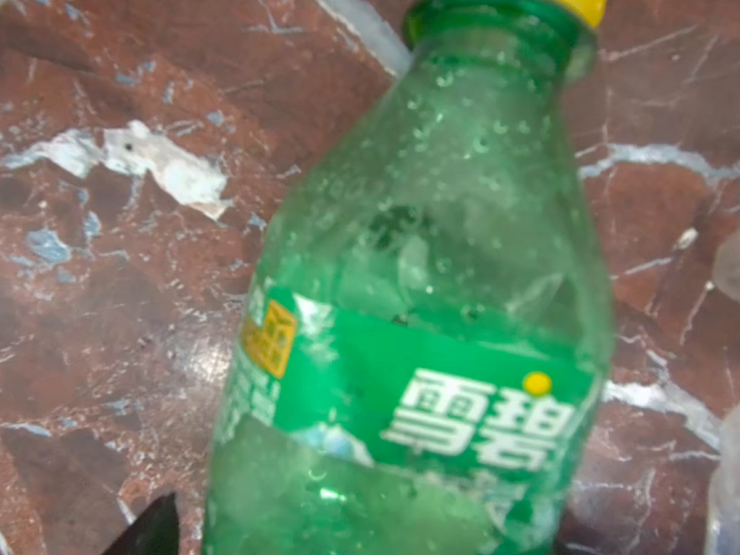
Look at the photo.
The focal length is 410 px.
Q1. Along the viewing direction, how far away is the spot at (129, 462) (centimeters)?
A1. From where the picture was taken, the spot at (129, 462) is about 11.2 cm away.

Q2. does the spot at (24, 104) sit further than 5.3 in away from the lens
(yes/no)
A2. no

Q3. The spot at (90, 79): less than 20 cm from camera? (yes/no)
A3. yes

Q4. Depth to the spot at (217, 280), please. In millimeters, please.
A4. From the lens, the spot at (217, 280) is about 103 mm away.

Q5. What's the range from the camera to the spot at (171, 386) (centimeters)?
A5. The spot at (171, 386) has a depth from the camera of 10.8 cm.

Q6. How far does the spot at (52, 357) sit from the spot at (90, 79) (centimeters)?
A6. Between the spot at (90, 79) and the spot at (52, 357), the distance is 6.8 cm.

